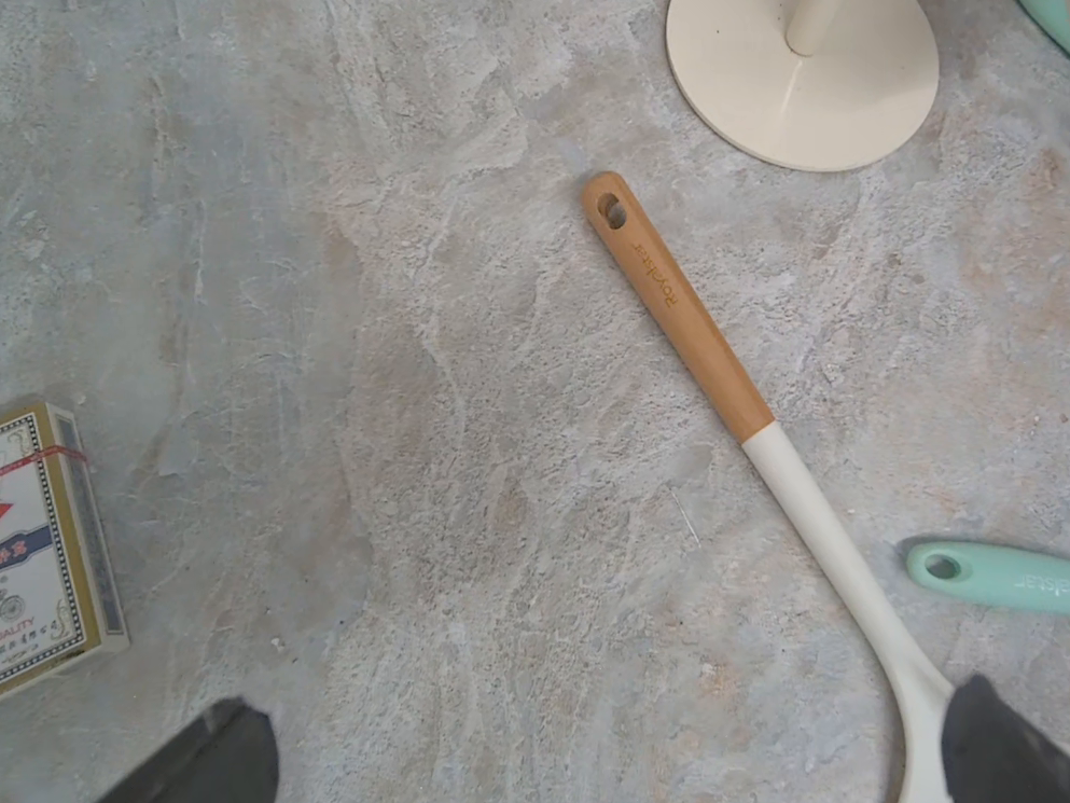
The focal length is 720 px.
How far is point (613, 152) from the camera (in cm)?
33.7
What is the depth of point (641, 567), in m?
0.275
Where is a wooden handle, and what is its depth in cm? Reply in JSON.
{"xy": [616, 217], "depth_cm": 31.1}
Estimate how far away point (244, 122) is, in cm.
32.6
